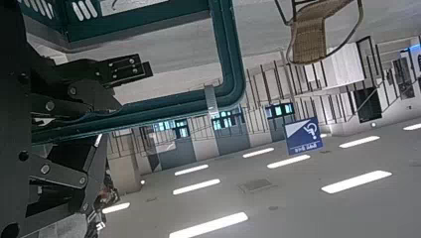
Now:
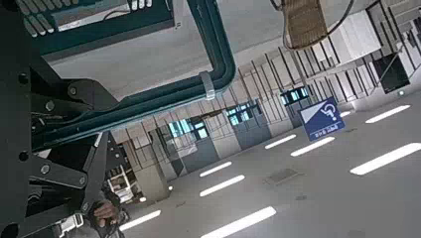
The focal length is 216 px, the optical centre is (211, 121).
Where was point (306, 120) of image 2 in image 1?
[288, 134]
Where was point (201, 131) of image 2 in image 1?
[182, 130]
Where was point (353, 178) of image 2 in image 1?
[324, 195]
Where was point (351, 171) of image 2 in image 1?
[323, 188]
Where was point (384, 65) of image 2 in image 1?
[364, 97]
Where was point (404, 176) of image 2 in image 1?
[368, 199]
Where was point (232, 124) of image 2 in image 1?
[215, 128]
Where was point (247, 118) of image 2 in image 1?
[230, 125]
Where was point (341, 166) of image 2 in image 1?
[313, 183]
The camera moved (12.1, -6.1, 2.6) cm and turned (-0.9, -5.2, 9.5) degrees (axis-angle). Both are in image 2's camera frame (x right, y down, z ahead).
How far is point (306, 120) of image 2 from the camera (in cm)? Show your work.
Same point in image 1: (288, 134)
Lens distortion: small
With the camera's turn undone = (288, 134) rotated by (0.9, 5.2, -9.5) degrees = (312, 116)
Disparity in x = 312 − 306 = 6 px, too small to triangulate
Estimated depth ≈ 368.8 cm
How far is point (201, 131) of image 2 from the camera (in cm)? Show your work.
Same point in image 1: (182, 130)
Lens distortion: small
With the camera's turn undone = (182, 130) rotated by (0.9, 5.2, -9.5) degrees = (203, 130)
Disparity in x = 203 − 201 = 2 px, too small to triangulate
Estimated depth ≈ 856.7 cm
